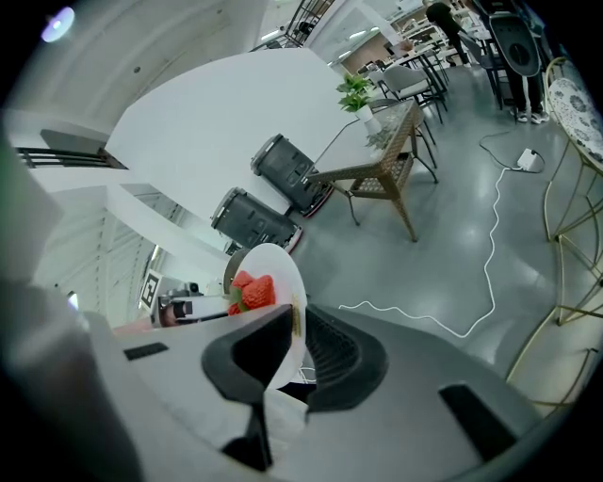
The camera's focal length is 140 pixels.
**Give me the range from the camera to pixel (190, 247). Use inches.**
Looks like 53 in.

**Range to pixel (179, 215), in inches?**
Roughly 124 in.

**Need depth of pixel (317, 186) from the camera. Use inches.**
The depth is 72 in.

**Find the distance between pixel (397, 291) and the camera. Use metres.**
I'd say 0.74 m.

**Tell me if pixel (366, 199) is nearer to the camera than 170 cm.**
yep

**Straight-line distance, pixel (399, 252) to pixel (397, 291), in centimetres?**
My estimate is 26 cm.

